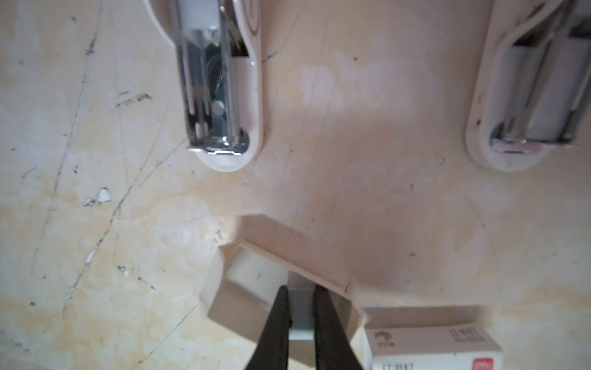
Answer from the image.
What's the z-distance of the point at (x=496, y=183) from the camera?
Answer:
Around 0.086 m.
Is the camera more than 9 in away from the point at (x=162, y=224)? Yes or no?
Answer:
No.
